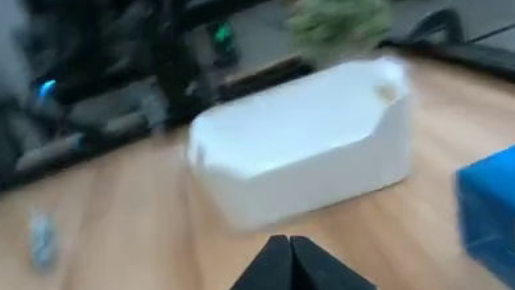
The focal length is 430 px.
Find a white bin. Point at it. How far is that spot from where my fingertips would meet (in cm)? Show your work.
Where the fingertips would meet: at (291, 252), depth ≈ 10.9 cm
White bin: at (260, 136), depth ≈ 46.5 cm
Forward = object depth - fingertip depth = 46.5 - 10.9 = 35.6 cm
Right of the fingertips ≈ 0.1 cm
Down from the fingertips ≈ -6.4 cm
Straight-line distance = sqrt(forward^2 + right^2 + down^2) = sqrt(35.6^2 + 0.1^2 + (-6.4)^2) = 36.2 cm
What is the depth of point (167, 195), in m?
0.516
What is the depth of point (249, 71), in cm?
81.0
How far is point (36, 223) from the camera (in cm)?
53.5
